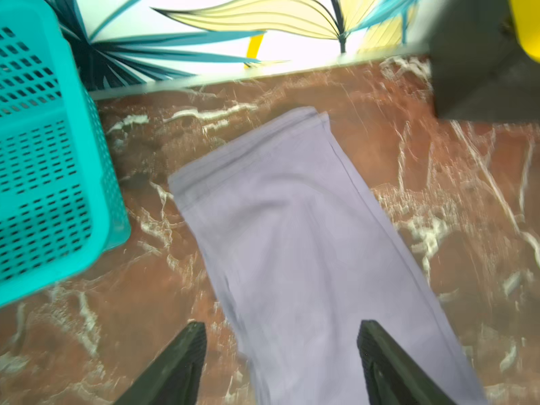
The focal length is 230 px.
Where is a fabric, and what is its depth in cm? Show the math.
Pixel: (312, 266)
Opposite edges: (235, 335), (406, 248)
Size in the image = sqrt((406 - 235)^2 + (335 - 248)^2) = 192 px
Real size: about 23.8 cm
Distance = focal length * real size / size in the image = 230 * 23.8 / 192 = 28.5 cm
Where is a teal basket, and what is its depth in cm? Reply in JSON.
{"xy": [42, 214], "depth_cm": 28.5}
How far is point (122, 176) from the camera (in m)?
0.299
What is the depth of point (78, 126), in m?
0.221
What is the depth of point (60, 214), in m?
0.285
